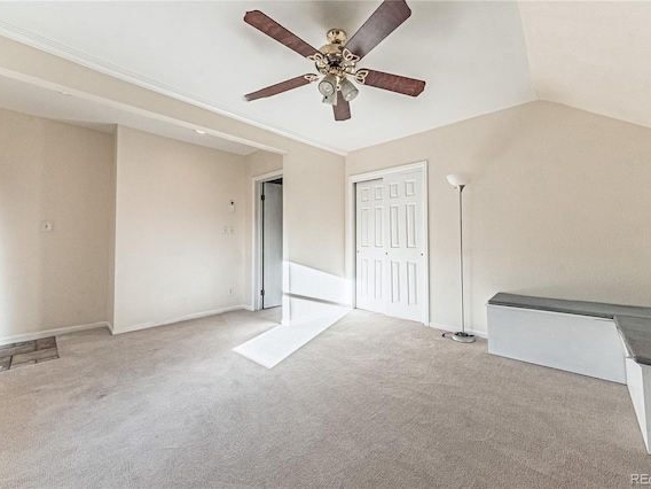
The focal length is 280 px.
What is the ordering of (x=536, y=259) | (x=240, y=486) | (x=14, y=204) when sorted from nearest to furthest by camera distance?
(x=240, y=486) → (x=536, y=259) → (x=14, y=204)

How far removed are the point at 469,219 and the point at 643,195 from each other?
4.71 ft

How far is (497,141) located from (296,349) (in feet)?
10.5

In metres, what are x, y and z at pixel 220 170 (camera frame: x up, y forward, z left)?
(1.20, 4.63, 1.69)

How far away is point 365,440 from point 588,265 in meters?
2.63

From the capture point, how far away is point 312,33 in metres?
1.98

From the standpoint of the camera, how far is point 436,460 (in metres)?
1.43

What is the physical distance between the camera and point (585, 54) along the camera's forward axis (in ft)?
5.96

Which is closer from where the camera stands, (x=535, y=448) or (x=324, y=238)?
(x=535, y=448)

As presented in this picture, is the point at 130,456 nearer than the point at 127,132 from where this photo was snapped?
Yes

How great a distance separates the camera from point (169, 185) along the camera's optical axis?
161 inches

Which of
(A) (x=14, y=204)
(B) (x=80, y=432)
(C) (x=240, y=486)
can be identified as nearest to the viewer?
(C) (x=240, y=486)

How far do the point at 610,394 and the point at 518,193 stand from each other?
1.93 metres

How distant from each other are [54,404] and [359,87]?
349 cm

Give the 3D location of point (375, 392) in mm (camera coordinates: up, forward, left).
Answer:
(-1116, 2103, -383)

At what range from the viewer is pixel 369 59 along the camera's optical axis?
2234 mm

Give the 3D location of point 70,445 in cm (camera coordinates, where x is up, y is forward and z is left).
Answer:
(-112, 163, 141)

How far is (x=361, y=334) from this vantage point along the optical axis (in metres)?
3.39

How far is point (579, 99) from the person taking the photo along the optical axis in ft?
7.89

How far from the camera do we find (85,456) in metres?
1.55

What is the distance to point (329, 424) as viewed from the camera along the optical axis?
1747 millimetres

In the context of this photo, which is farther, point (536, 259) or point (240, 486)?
point (536, 259)

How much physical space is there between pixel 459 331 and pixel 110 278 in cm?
452
